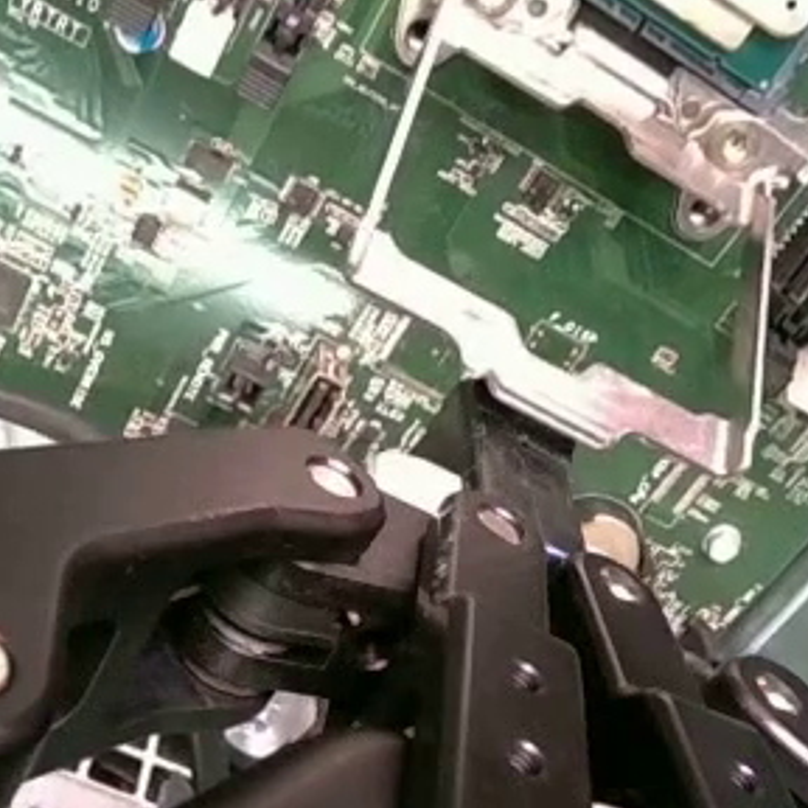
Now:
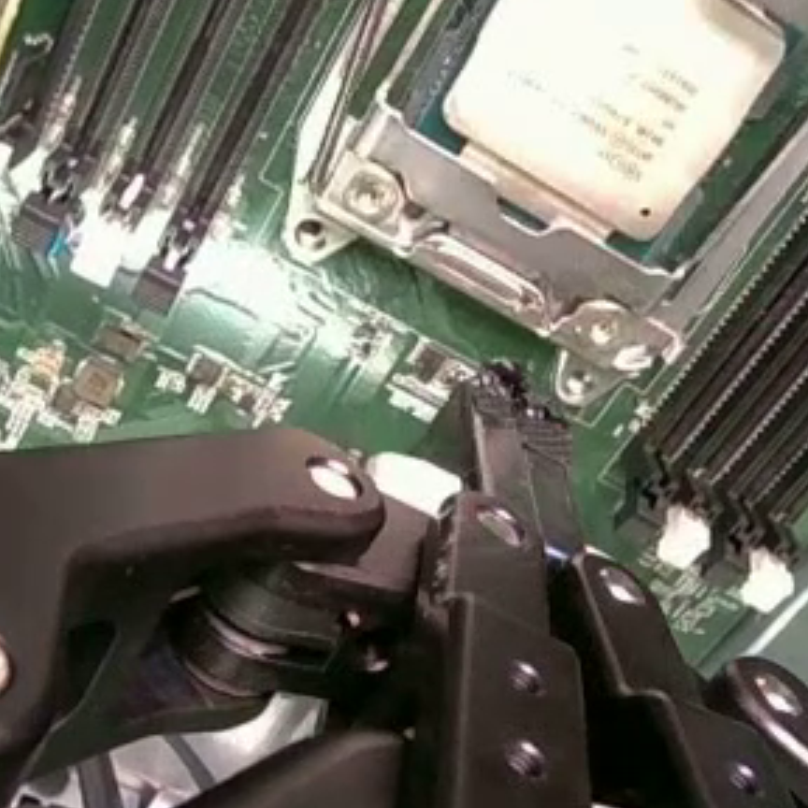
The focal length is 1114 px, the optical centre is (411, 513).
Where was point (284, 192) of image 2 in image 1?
out of view
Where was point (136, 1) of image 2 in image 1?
out of view
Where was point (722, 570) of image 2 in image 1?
out of view
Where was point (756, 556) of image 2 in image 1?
out of view
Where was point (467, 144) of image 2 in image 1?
out of view
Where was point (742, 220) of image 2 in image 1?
out of view
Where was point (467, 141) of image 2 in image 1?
out of view
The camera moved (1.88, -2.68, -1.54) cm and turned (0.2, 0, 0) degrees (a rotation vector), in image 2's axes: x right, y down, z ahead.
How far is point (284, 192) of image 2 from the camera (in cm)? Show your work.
In image 1: out of view, so can't triangulate
Depth by eye ≈ 18.7 cm
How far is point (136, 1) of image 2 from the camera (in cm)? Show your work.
In image 1: out of view, so can't triangulate
Depth by eye ≈ 16.8 cm
